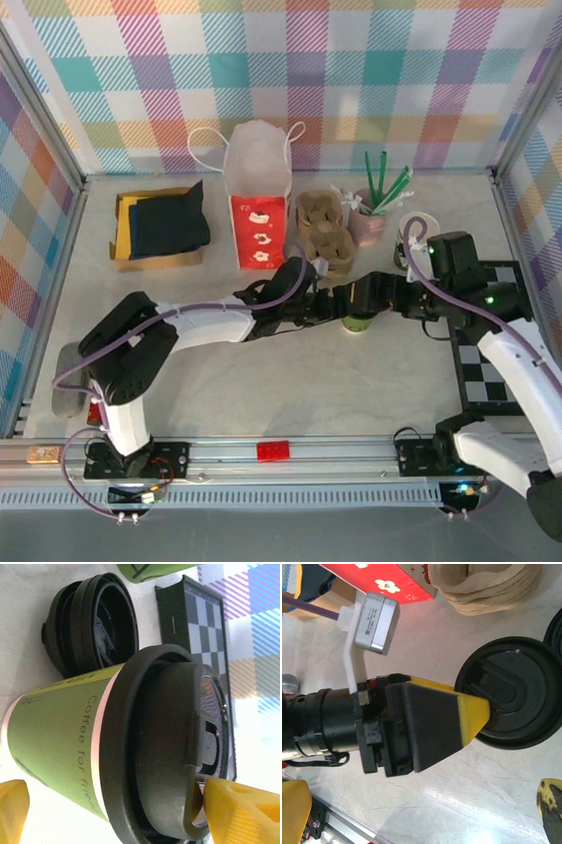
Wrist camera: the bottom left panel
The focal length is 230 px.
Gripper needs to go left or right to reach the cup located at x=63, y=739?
left
